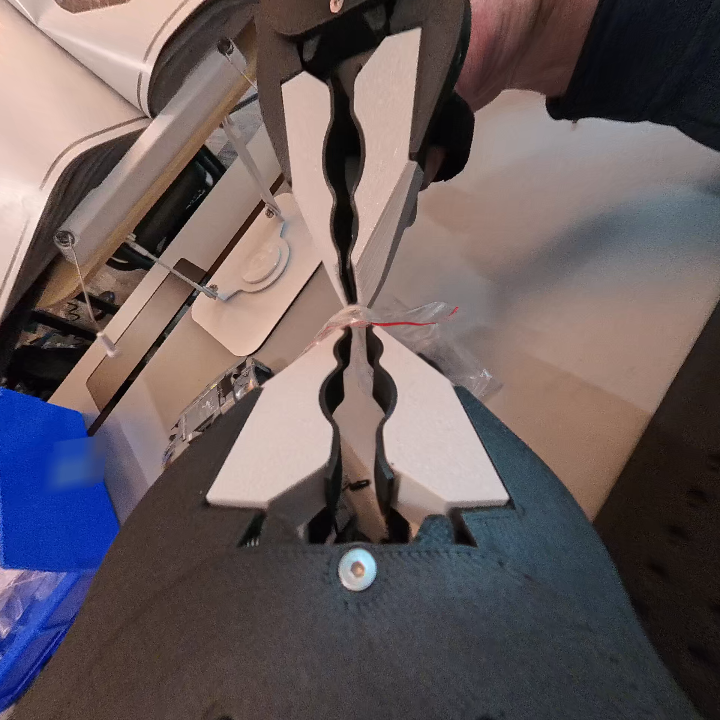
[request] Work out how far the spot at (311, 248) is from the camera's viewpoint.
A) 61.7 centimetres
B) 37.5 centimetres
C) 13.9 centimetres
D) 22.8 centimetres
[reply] B)
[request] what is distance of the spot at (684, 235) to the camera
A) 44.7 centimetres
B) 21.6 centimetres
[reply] B)
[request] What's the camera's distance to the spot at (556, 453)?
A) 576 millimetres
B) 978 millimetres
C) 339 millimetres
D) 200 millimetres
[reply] D)
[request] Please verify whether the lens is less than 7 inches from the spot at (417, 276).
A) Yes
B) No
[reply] B)
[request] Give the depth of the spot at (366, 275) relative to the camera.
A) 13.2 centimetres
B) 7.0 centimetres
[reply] A)
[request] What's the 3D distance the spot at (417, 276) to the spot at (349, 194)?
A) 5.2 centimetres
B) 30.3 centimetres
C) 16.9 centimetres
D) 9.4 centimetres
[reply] C)
